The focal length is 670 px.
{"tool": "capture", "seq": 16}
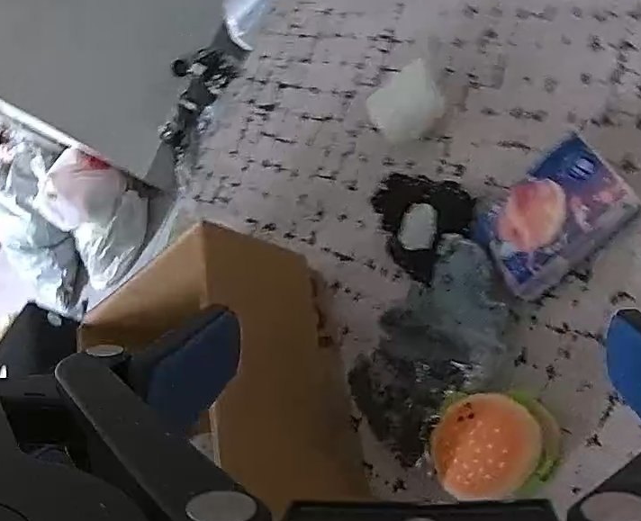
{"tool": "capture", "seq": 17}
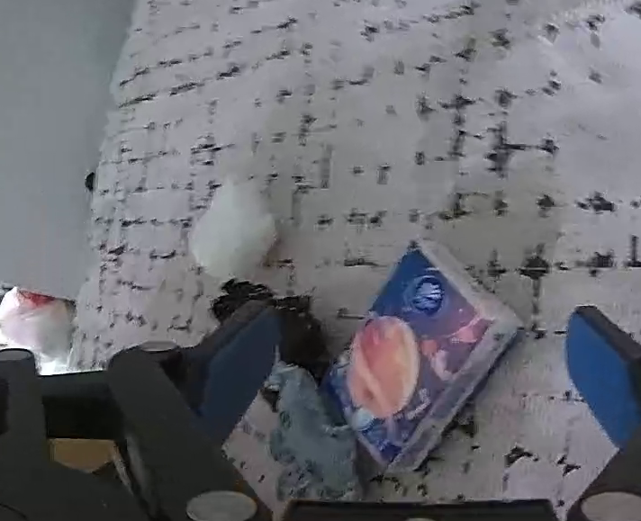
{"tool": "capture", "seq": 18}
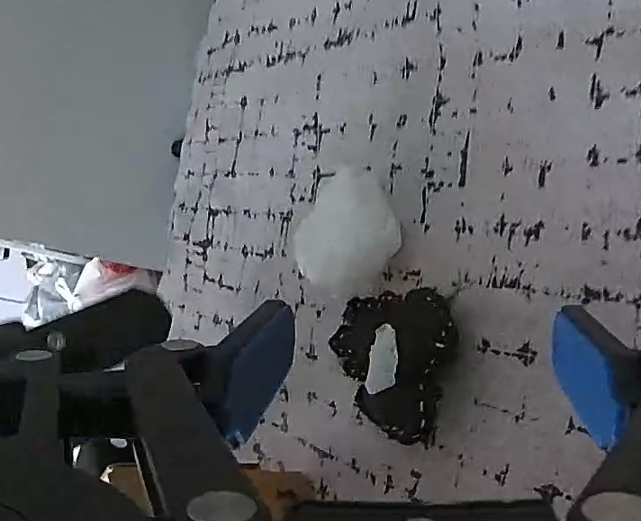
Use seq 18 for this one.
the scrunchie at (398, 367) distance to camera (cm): 23.0
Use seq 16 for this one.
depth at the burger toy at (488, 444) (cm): 26.3
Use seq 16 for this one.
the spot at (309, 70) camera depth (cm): 49.0
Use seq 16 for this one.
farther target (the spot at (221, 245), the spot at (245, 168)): spot at (245, 168)
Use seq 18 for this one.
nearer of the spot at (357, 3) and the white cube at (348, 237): white cube at (348, 237)
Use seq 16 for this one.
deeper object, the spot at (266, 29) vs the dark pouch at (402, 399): spot at (266, 29)
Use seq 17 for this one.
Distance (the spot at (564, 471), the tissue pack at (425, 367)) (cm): 5.8
